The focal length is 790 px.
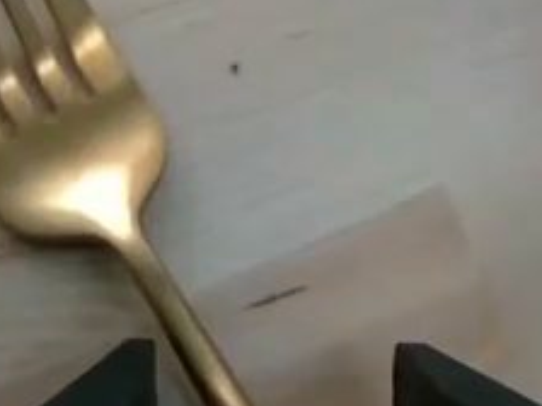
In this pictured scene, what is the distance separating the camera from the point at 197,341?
107mm

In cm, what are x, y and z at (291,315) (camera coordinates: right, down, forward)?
(0.3, 1.7, 11.5)

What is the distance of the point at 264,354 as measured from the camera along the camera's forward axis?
4.45 inches

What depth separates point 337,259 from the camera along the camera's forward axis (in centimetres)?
11.9

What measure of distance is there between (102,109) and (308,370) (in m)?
0.048

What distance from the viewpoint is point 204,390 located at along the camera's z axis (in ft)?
0.349

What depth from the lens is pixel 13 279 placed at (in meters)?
0.104

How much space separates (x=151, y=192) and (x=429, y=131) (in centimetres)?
4.6

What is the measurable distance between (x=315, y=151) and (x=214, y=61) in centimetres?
2.0

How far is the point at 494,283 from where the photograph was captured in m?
0.125

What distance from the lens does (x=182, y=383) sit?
4.29 inches

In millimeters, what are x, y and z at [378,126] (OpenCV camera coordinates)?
(16, -12, 125)

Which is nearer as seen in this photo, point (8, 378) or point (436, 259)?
point (8, 378)

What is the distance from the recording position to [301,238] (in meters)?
0.118

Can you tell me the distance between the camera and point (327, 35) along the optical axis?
0.125m

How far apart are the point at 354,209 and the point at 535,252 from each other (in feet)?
0.102

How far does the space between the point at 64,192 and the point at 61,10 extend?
27mm

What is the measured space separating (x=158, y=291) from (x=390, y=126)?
0.046 m

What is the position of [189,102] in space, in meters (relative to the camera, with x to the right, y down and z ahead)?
(-0.012, -0.015, 0.116)

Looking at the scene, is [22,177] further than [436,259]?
No
